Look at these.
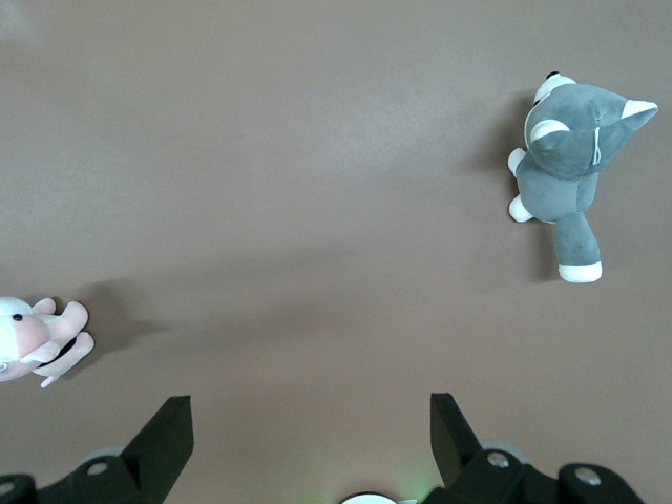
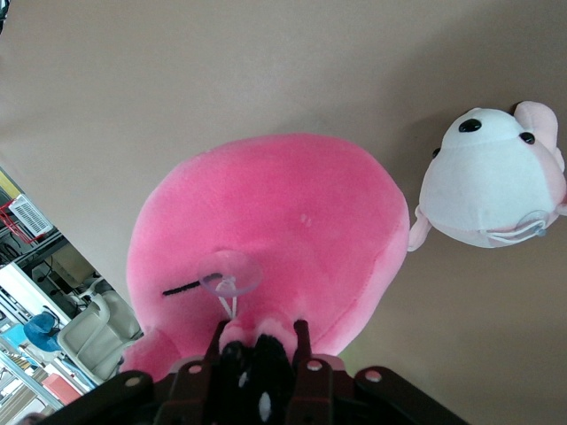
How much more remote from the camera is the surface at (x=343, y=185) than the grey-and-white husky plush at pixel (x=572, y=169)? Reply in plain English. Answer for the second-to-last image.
Around 132mm deeper.

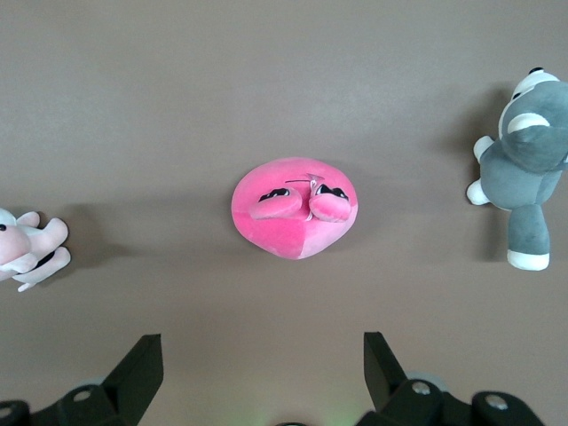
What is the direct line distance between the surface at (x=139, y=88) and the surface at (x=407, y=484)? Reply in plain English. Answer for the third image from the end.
Estimated: 795mm.

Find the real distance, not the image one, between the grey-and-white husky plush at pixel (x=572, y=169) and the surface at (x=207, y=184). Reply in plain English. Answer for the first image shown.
Straight line: 514mm.

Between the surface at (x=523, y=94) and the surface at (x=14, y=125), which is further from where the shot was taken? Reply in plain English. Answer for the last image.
The surface at (x=14, y=125) lies farther out.

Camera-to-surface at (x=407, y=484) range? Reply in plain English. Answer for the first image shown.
720mm from the camera.

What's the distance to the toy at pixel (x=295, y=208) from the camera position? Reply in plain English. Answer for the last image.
About 412mm from the camera.

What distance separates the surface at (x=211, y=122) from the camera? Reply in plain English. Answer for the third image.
I'd say 573mm.

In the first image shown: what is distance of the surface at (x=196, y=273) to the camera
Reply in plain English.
Roughly 659mm.

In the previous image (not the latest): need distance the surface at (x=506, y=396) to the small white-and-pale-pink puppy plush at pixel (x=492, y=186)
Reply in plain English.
Roughly 533mm.

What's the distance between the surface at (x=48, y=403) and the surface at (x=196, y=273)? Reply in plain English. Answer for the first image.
Around 361mm, point to point.

